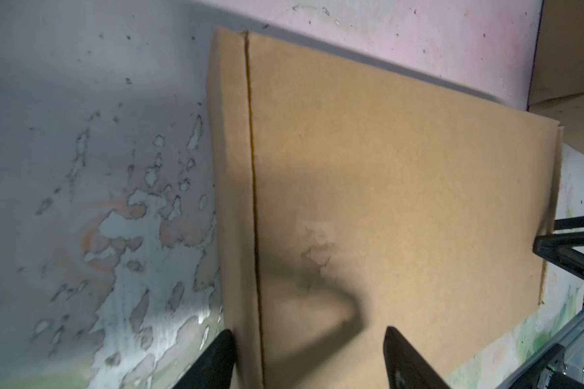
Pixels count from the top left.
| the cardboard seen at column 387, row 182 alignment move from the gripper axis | Right by 2 inches; up by 2 inches. |
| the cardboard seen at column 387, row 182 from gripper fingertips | 3 inches. |
